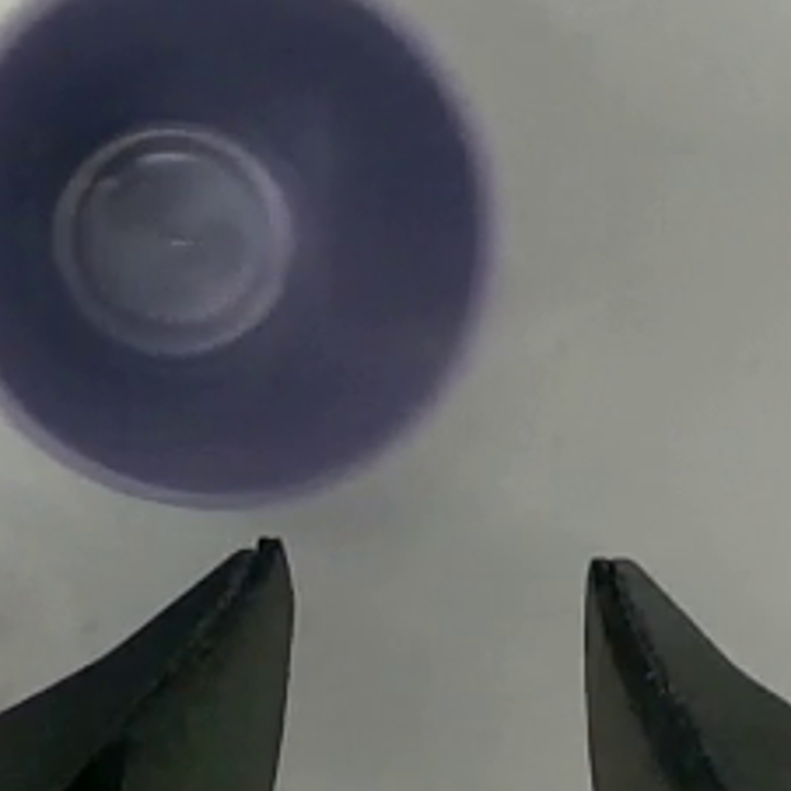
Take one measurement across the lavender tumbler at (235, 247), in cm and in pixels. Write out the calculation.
Actual size ~ 8.5 cm
Endpoints: (11, 23), (409, 422)
Apparent size = sqrt((409 - 11)**2 + (422 - 23)**2) = 564 px
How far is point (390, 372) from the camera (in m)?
0.24
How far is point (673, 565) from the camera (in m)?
0.38
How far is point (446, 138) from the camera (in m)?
0.22
